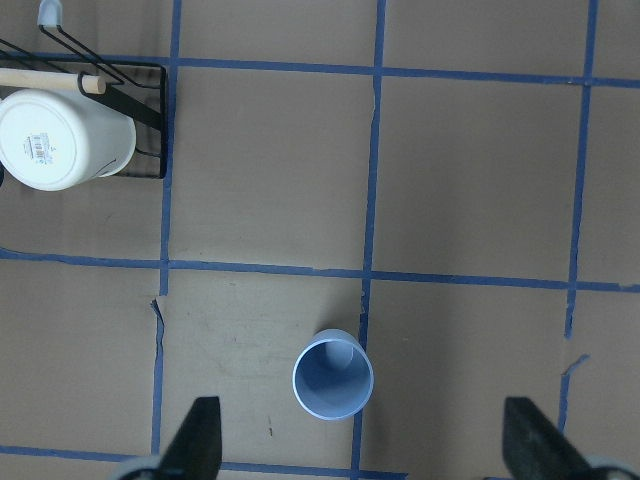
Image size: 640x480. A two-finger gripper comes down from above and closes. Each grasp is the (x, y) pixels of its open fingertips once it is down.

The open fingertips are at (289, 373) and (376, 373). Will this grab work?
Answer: Yes

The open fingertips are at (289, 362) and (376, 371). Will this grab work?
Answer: Yes

